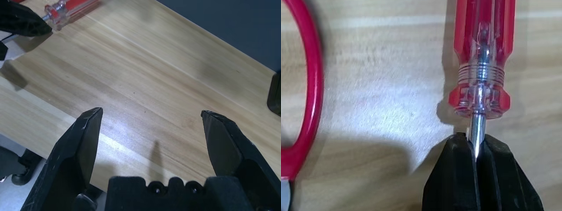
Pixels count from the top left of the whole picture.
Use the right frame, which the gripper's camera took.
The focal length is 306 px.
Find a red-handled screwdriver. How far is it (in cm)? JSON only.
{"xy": [484, 14], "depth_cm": 11.2}
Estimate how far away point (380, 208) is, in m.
0.12
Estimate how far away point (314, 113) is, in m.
0.12
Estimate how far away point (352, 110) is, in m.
0.12
